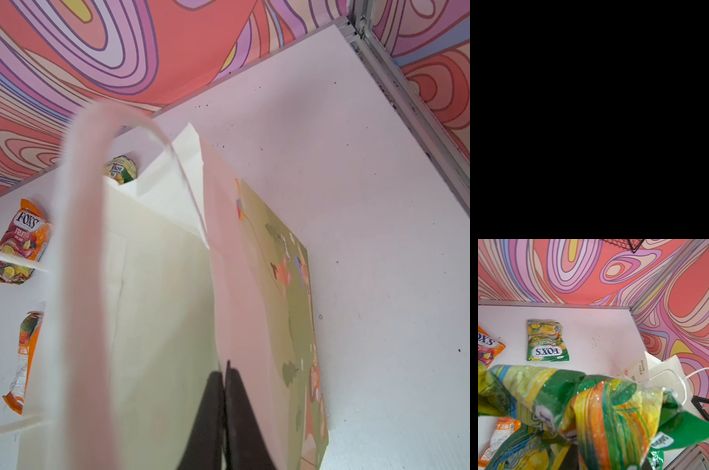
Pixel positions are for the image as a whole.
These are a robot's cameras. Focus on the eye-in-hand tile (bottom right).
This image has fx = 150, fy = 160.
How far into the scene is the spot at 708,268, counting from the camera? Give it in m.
0.582 m

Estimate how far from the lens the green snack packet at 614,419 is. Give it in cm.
6.6 cm

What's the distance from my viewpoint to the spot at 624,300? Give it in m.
0.845 m

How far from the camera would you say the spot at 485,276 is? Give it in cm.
50.0 cm

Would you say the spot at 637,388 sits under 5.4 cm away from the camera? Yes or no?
No

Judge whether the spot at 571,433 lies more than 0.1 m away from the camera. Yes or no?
No

